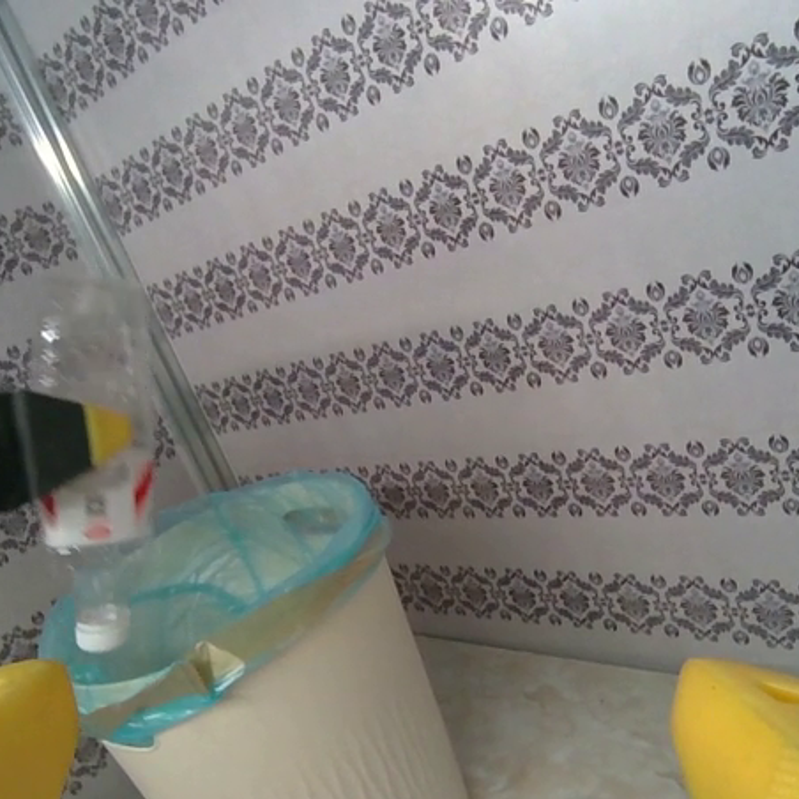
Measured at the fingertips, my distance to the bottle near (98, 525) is 0.347 m.
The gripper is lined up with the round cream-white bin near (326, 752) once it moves 0.029 m left and 0.306 m down.
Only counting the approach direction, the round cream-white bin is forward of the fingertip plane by 0.242 m.
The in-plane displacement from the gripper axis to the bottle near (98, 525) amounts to 0.158 m left and 0.151 m down.
